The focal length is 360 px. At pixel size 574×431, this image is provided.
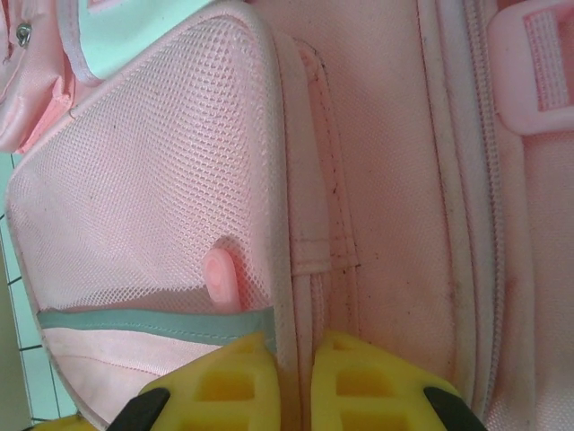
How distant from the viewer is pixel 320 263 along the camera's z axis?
8.9 cm

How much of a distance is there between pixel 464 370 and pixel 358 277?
3.7 cm

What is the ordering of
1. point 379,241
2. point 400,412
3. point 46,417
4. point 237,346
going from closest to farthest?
1. point 400,412
2. point 237,346
3. point 379,241
4. point 46,417

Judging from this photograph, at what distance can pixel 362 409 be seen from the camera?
57 millimetres

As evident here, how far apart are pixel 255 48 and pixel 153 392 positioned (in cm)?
7.7

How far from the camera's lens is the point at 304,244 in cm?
8.7

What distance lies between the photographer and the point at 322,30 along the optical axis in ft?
0.348

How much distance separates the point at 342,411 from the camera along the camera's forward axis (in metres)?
0.057

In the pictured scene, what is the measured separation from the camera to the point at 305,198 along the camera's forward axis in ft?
0.293

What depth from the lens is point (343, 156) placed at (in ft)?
0.348

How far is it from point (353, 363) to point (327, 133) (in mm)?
63

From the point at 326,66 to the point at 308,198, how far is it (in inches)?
1.74

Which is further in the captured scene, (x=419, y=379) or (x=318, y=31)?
(x=318, y=31)

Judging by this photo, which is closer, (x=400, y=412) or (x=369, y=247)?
(x=400, y=412)

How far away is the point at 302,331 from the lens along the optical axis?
8.2cm

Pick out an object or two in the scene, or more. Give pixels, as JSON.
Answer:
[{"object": "pink buckle", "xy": [535, 76]}, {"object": "small pink knob", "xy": [220, 274]}, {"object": "pink mesh pocket", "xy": [153, 179]}]

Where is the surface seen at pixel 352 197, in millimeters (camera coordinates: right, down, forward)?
(19, -6, 106)

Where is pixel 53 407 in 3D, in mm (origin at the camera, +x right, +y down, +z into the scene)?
(-309, 248, 464)
